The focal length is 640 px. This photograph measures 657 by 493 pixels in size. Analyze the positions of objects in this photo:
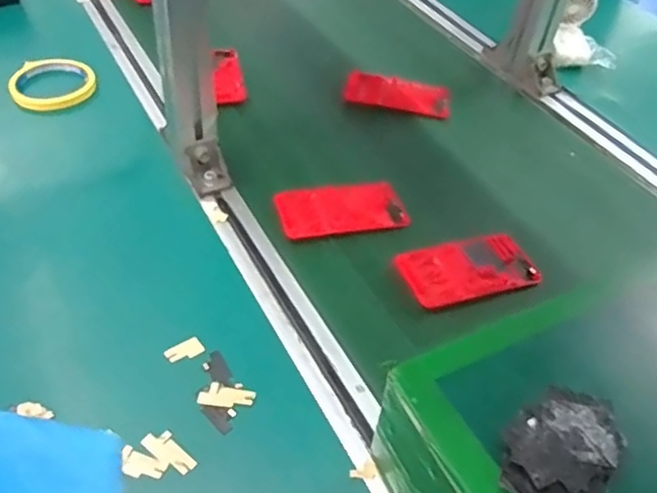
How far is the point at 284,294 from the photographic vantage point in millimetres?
534

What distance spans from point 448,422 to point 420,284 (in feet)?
0.695

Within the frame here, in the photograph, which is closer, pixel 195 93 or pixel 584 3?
pixel 195 93

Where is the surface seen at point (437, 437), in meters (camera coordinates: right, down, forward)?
(0.059, 0.103, 0.347)

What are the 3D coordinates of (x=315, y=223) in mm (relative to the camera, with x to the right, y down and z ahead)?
(-12, -21, 591)

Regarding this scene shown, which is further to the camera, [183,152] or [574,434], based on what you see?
[183,152]

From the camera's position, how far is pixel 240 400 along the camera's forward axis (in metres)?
0.468

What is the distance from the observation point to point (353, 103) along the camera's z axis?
75.5cm

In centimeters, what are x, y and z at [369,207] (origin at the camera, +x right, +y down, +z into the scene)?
(3.9, -3.8, 61.5)

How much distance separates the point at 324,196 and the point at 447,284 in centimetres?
14.6

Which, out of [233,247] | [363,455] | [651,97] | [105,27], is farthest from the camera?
[651,97]

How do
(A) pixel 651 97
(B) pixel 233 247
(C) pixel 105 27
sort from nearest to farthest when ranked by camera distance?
(B) pixel 233 247 < (C) pixel 105 27 < (A) pixel 651 97

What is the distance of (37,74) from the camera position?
720 millimetres

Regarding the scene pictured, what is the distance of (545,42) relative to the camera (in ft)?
2.546

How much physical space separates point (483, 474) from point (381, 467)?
118 mm

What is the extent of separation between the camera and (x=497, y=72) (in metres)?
0.823

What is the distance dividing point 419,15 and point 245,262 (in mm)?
537

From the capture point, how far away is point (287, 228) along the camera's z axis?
58.1cm

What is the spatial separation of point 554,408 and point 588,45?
64.0 cm

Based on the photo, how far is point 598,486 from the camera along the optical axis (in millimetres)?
326

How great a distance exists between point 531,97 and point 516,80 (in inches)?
1.27

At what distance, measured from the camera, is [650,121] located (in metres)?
0.871

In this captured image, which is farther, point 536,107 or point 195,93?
point 536,107
